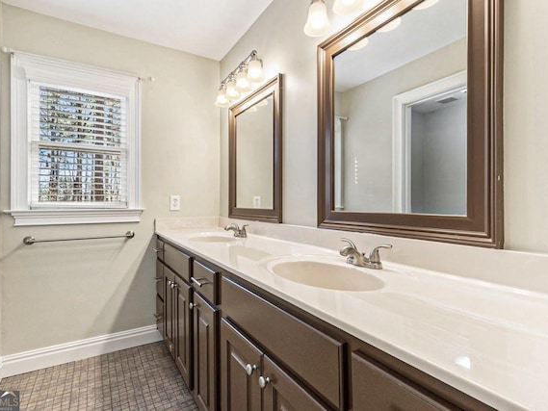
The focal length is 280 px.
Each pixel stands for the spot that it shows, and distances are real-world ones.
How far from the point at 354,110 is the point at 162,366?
1.99 metres

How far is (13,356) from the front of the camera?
1.81 metres

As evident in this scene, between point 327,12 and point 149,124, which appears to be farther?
point 149,124

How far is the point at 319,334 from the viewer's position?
0.64 m

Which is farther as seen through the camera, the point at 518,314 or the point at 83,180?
the point at 83,180

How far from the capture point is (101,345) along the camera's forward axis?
2060 mm

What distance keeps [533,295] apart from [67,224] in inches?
95.9

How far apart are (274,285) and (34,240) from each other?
1913 mm

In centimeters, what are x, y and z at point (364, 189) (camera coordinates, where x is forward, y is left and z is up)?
(125, -39, 7)

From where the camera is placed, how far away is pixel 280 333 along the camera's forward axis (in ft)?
2.55

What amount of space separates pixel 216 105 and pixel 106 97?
0.82m

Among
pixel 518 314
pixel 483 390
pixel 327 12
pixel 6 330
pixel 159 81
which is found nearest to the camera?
pixel 483 390

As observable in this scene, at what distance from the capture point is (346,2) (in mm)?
1152

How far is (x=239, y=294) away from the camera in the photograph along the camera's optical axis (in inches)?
38.9

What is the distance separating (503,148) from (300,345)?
77 centimetres

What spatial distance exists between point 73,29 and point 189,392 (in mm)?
2530

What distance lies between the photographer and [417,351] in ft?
1.49

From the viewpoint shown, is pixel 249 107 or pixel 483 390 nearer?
pixel 483 390

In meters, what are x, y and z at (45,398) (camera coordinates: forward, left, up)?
(1.58, 1.30, -1.10)

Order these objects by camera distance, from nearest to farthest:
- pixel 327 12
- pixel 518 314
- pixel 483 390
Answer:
pixel 483 390 → pixel 518 314 → pixel 327 12

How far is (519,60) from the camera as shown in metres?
0.78

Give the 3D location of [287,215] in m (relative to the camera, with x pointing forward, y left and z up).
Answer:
(1.69, -0.08, -0.06)

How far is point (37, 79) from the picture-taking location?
1.85 metres
